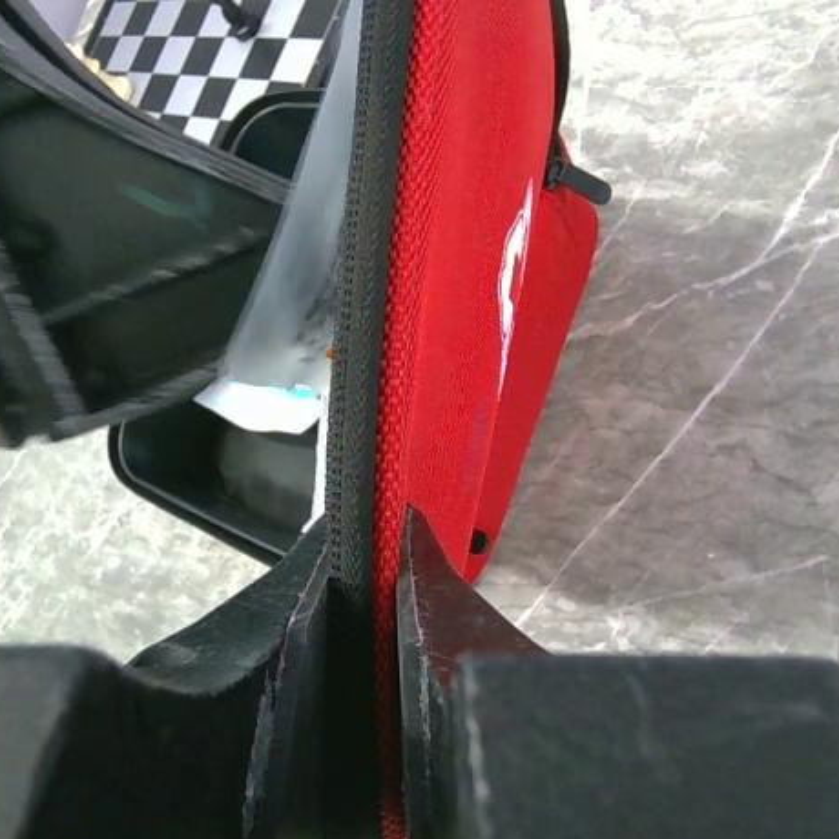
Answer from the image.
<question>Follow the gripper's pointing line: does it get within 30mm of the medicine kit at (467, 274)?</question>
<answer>no</answer>
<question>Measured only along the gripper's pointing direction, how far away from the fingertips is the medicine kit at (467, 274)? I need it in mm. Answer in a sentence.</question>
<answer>Counting only the direction the gripper points, the medicine kit at (467, 274) is ahead of the jaw tips by 34mm.</answer>
